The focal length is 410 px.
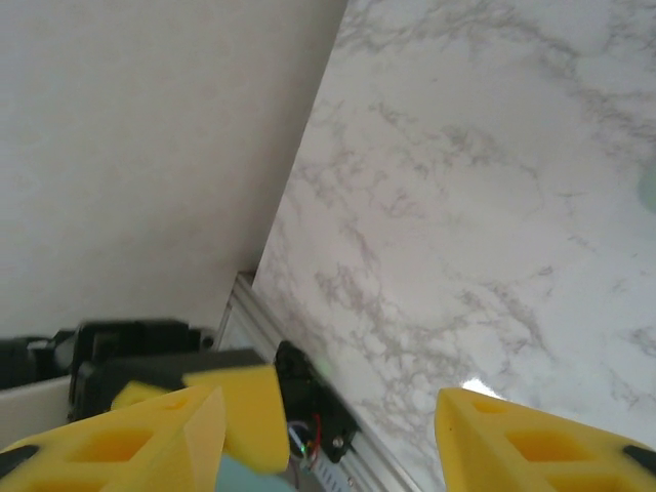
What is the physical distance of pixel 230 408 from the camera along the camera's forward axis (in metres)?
0.124

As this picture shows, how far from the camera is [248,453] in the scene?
0.117 meters

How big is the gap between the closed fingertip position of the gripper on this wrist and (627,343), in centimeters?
32.6

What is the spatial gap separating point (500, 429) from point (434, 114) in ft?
1.552

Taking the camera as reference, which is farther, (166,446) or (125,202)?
(125,202)

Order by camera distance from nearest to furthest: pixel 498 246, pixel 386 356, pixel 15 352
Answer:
1. pixel 15 352
2. pixel 498 246
3. pixel 386 356

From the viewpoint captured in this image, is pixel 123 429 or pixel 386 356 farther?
pixel 386 356

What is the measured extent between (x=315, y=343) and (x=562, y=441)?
0.559 metres

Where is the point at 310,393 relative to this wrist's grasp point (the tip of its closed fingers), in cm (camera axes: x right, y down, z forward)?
(-2.6, 16.7, 47.4)

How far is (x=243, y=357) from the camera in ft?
0.526

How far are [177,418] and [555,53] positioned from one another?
1.484 ft

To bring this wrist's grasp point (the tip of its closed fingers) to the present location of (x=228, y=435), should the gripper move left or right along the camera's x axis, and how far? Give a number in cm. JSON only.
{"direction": "left", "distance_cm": 3.0}

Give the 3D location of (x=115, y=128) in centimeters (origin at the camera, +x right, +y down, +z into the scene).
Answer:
(-31.0, -17.6, 58.6)

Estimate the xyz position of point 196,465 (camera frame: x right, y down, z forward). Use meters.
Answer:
(-0.025, 0.041, 0.075)

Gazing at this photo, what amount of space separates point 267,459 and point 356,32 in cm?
64.3

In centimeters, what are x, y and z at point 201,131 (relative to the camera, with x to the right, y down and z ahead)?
(-20.8, -19.3, 66.3)

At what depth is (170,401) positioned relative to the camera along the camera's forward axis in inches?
3.16

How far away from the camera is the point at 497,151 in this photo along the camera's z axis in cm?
41.8

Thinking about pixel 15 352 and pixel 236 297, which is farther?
pixel 236 297

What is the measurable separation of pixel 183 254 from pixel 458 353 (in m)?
0.516

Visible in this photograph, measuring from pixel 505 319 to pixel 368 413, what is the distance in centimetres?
22.4

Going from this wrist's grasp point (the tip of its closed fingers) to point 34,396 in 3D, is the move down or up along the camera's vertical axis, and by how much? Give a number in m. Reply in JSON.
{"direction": "down", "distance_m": 0.021}

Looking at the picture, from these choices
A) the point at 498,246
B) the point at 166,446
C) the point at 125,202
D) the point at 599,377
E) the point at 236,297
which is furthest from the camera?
the point at 236,297

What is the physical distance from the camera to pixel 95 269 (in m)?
0.655

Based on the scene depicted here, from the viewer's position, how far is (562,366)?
0.350 meters

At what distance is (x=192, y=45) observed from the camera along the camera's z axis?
23.70 inches

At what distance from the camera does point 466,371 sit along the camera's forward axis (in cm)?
41.9
